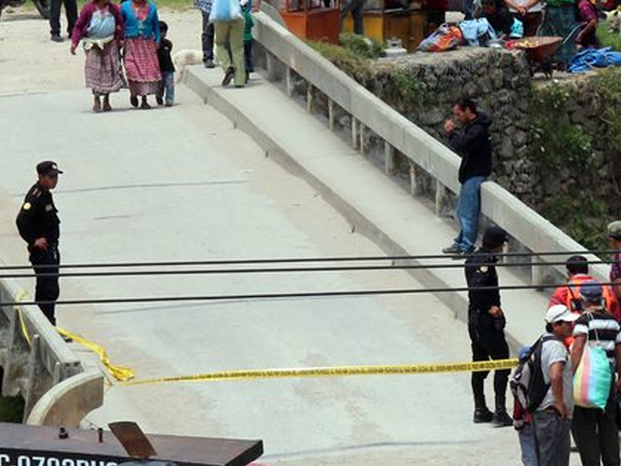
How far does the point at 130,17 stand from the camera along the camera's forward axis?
95.0 ft

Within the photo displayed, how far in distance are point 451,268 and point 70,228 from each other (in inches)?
167

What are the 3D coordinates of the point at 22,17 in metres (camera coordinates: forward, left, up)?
(39.45, 4.72, 3.54)

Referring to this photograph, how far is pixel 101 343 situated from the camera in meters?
22.4

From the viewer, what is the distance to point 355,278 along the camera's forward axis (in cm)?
2408

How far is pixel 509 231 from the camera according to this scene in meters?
24.3

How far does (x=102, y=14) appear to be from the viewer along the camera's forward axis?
2902 centimetres

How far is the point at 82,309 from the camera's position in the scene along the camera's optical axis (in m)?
23.4

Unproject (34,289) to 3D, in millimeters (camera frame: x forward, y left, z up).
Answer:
(22956, 2644, -542)

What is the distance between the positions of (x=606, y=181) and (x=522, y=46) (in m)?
2.31

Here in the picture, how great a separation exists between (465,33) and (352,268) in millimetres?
9935

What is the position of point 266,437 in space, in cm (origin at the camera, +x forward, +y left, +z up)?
(2061, 38, -177)

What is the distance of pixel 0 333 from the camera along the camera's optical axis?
74.4ft

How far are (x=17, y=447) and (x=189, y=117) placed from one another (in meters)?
16.7

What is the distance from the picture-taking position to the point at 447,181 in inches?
994

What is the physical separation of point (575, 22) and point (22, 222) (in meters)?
13.3

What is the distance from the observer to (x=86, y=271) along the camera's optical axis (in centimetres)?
2306
